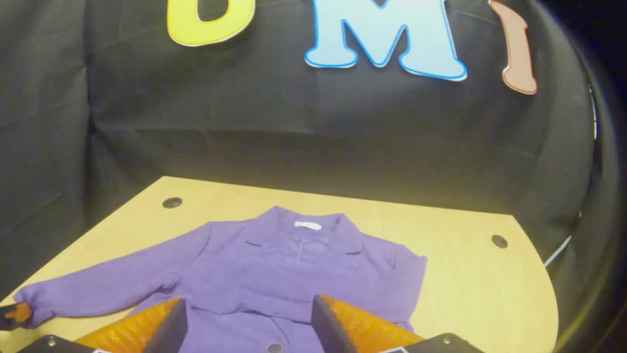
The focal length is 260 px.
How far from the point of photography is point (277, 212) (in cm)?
54.3

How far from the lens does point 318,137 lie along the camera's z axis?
0.594m

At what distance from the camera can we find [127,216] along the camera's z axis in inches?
19.04

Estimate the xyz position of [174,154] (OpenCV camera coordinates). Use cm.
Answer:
(-41.5, -8.4, 67.4)

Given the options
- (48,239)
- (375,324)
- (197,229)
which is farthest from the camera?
(48,239)

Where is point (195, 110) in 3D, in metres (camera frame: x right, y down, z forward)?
(-0.308, -0.210, 0.604)

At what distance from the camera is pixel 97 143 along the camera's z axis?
686 millimetres

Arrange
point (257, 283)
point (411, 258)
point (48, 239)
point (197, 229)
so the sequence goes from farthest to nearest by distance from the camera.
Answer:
1. point (48, 239)
2. point (197, 229)
3. point (411, 258)
4. point (257, 283)

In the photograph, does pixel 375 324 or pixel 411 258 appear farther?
pixel 411 258

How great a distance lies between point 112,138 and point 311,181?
0.722 metres

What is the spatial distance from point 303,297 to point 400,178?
1.341 feet

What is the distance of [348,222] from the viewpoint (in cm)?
51.6

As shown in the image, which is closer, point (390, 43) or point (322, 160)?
point (390, 43)

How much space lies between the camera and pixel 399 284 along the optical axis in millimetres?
360

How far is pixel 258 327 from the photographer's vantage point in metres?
0.278

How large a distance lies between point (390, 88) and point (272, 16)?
1.063 ft

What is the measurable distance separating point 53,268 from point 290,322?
1.585ft

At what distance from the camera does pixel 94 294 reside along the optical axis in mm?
242

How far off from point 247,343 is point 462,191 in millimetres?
636

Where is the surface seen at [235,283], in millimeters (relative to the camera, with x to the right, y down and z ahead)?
(-116, 193, 349)

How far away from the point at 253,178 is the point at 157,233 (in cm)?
31.3

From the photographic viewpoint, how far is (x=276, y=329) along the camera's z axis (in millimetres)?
278
